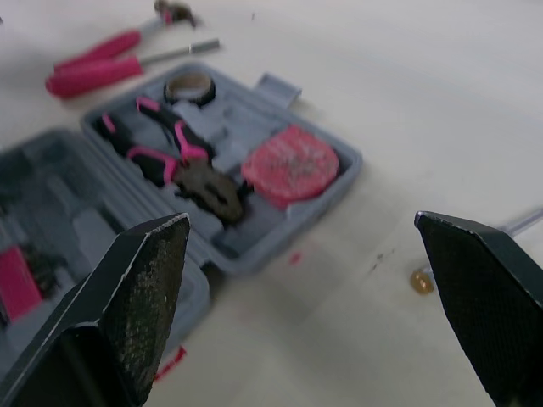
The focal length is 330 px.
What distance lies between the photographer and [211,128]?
0.265 meters

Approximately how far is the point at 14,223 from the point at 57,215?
26 mm

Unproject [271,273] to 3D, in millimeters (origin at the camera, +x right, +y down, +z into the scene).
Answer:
(0, 41, 193)

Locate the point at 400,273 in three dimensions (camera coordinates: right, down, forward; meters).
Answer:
(0.074, 0.040, 0.190)

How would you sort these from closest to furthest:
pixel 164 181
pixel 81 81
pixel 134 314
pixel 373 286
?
1. pixel 134 314
2. pixel 373 286
3. pixel 164 181
4. pixel 81 81

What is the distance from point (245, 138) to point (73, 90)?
18.7cm

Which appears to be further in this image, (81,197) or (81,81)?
(81,81)

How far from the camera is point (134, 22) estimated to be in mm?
436

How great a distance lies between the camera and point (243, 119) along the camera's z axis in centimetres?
27.6

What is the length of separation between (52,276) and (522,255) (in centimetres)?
21.5

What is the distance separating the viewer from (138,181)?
22.6cm

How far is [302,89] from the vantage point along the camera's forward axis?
0.320 m

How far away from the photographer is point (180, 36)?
0.402 m

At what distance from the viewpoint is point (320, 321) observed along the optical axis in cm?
17.3

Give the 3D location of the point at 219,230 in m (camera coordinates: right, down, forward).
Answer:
(-0.031, 0.016, 0.199)

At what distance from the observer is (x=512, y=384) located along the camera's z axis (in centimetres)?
6.2

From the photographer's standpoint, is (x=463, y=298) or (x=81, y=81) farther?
(x=81, y=81)

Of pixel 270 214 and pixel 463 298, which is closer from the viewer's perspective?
pixel 463 298

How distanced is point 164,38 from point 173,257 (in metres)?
0.387

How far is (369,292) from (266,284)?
0.057 m

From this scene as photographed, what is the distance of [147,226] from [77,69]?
0.329m

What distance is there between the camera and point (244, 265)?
175 millimetres

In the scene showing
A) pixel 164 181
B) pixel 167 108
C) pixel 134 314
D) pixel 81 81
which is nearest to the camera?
pixel 134 314
